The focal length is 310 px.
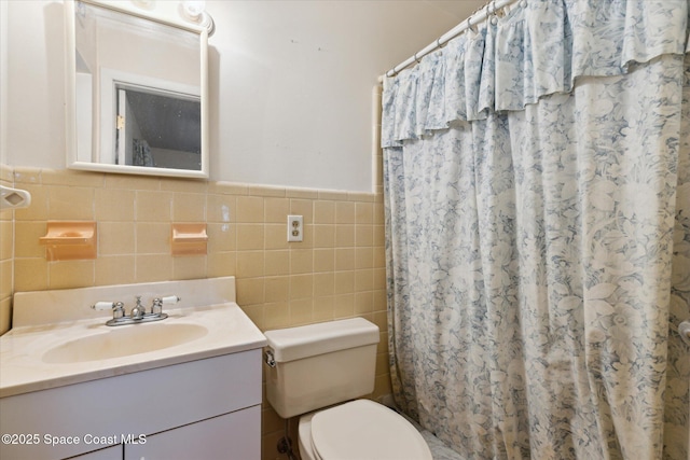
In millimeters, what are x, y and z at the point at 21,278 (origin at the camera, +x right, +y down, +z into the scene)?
(-996, 149, 965)

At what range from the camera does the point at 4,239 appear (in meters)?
0.90

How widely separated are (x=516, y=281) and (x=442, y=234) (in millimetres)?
329

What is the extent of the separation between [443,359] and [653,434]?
2.19 ft

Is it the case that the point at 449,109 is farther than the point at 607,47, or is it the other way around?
the point at 449,109

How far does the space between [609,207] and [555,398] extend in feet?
1.95

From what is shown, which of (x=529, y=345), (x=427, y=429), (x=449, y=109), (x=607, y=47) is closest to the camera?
(x=607, y=47)

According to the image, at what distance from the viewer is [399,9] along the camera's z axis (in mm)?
1676

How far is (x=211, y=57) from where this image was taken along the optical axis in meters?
1.23

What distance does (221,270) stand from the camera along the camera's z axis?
1239 millimetres

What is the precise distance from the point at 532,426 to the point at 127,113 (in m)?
1.73

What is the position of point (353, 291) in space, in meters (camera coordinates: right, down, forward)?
(0.04, 0.30, 1.55)

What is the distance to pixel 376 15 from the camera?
161 cm

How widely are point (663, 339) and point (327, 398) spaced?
1.06 metres

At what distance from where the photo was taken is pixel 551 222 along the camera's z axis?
3.08 feet

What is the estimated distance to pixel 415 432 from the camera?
104 cm

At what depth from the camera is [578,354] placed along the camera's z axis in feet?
3.01

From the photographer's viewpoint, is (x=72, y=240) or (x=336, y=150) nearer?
(x=72, y=240)

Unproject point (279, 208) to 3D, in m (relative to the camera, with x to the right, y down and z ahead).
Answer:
(-0.28, -0.09, 1.35)

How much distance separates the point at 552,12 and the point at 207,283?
1444 millimetres

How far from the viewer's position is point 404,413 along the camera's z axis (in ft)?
5.31

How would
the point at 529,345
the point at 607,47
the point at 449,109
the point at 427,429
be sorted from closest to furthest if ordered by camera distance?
1. the point at 607,47
2. the point at 529,345
3. the point at 449,109
4. the point at 427,429

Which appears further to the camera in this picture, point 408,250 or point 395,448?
point 408,250
